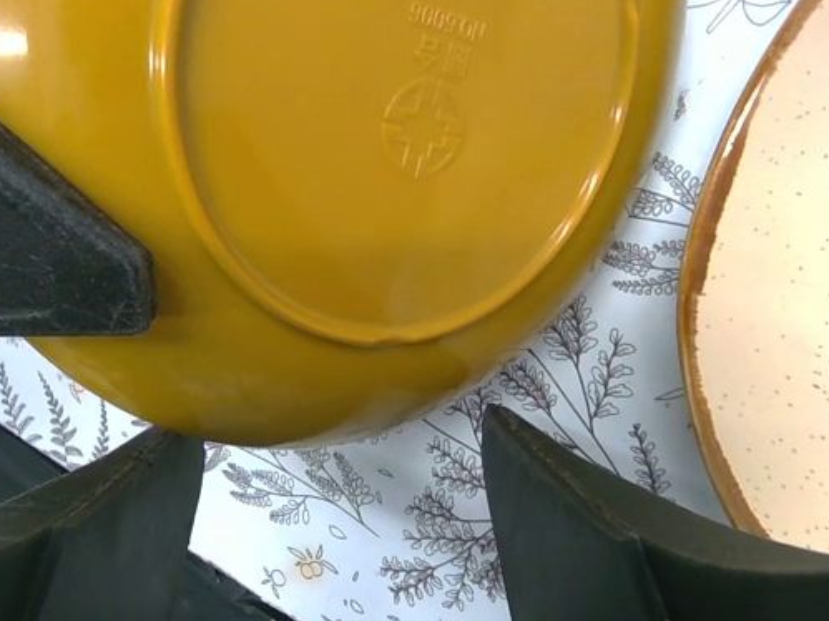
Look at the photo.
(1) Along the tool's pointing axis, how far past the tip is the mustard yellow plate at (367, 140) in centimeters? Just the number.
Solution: 0.6
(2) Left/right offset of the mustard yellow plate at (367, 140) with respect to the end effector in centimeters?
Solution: right: 0.4
